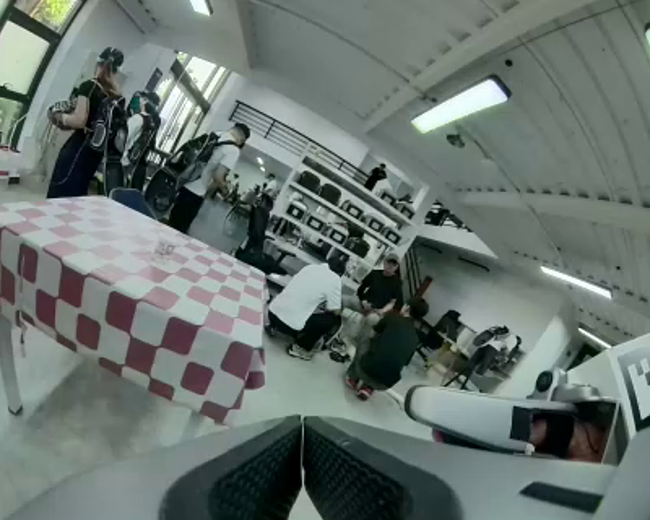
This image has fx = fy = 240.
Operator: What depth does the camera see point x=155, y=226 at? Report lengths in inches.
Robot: ~33.1 inches
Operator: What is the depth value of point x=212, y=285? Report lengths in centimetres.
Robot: ~66.1 centimetres
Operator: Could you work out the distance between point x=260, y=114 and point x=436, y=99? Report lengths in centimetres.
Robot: ~750.7 centimetres
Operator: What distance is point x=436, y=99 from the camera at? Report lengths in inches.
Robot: ~92.2 inches
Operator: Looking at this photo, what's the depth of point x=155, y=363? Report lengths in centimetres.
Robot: ~44.7 centimetres
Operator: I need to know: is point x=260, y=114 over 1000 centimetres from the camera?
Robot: No
